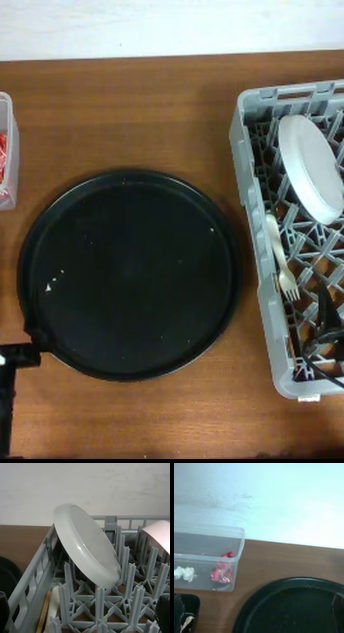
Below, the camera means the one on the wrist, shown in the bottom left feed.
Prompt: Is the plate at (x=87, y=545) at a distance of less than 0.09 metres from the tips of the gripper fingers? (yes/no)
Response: no

